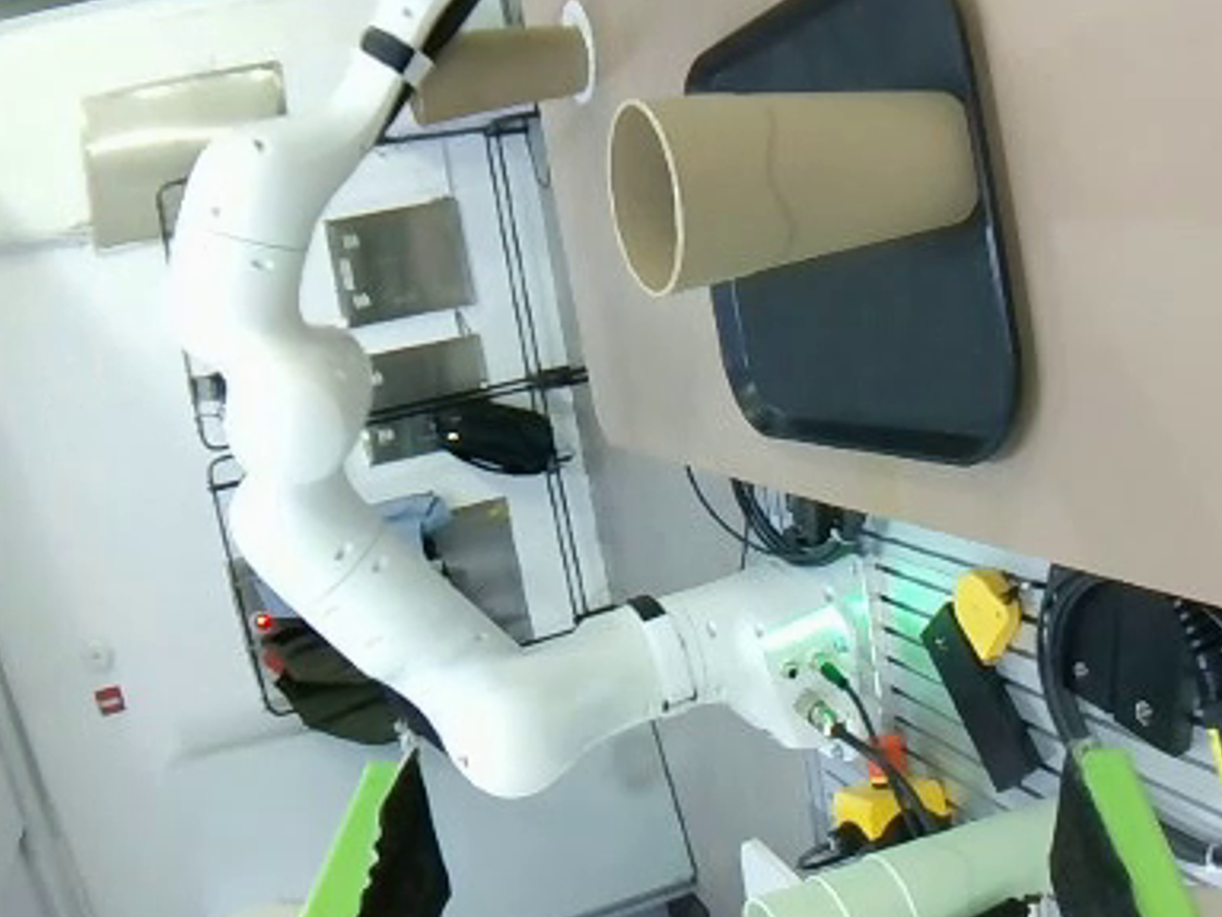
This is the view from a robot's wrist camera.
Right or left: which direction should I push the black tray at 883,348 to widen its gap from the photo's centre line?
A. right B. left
A

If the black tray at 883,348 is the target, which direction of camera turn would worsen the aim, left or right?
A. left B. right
A

